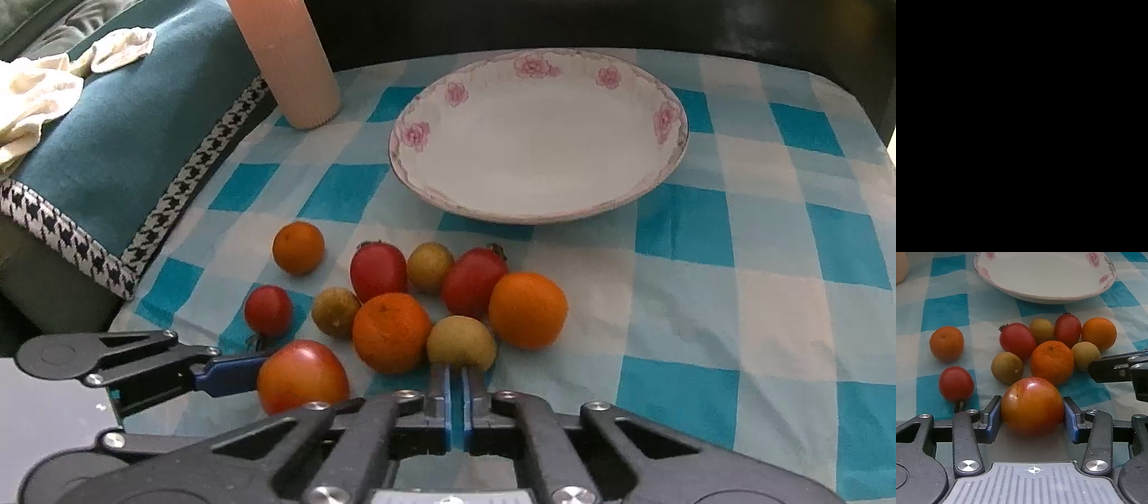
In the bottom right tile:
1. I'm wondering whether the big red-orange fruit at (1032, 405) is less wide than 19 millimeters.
No
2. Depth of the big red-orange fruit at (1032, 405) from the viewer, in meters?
~0.125 meters
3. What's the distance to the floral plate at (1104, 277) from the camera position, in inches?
~10.2 inches
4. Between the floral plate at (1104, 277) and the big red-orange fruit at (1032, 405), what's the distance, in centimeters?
~20.8 centimeters
